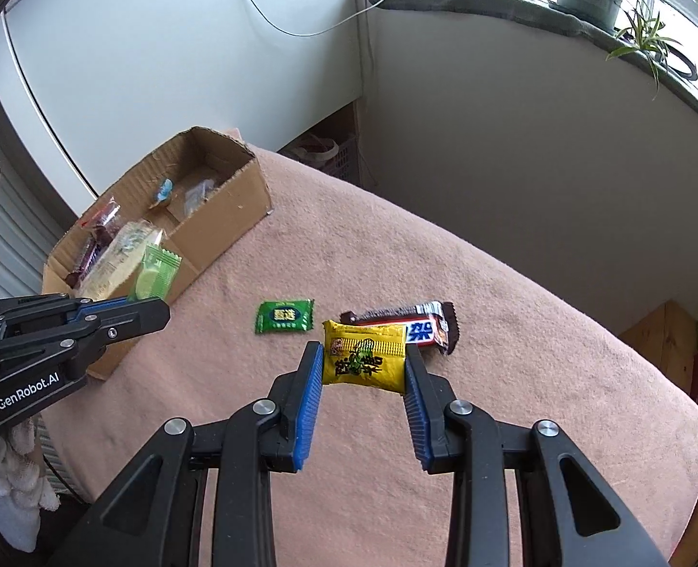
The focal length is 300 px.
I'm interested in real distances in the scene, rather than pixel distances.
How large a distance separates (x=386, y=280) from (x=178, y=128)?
0.39 m

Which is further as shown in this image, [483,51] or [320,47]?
[320,47]

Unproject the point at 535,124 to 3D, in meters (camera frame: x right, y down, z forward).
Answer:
(0.359, -0.307, 0.430)

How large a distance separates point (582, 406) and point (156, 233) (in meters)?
0.39

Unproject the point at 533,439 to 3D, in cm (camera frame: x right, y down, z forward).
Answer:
(5.2, 4.5, 6.4)

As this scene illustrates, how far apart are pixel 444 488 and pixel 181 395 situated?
0.20 metres

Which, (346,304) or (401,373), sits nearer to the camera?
(401,373)

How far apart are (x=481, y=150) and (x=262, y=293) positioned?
1.907ft

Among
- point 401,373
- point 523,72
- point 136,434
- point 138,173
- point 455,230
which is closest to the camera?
point 401,373

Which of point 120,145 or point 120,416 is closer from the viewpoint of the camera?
point 120,416

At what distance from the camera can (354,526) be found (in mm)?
144

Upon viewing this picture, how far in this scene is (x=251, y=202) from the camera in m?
0.25

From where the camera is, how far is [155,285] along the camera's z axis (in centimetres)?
13.5

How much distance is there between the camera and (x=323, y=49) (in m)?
0.47

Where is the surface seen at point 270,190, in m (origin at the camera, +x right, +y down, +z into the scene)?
(-0.084, -0.098, 0.296)

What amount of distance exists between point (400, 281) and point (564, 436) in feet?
0.58

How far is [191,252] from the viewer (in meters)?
0.22

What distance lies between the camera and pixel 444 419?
0.250 feet

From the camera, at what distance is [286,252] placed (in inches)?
9.89

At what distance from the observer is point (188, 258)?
22.4 centimetres

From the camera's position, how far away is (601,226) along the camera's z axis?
1.556 ft

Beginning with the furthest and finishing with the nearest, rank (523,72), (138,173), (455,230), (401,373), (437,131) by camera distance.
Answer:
(455,230) → (437,131) → (523,72) → (138,173) → (401,373)

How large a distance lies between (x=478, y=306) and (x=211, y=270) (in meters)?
0.23
